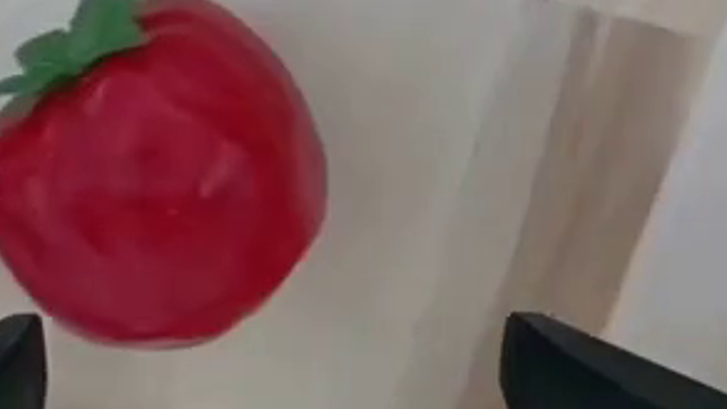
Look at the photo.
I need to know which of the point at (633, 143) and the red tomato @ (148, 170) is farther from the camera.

point at (633, 143)

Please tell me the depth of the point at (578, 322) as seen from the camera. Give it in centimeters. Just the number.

20.7

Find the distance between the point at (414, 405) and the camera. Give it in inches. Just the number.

8.2

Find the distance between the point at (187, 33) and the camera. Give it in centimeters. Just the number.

13.7

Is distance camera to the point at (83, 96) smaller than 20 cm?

Yes

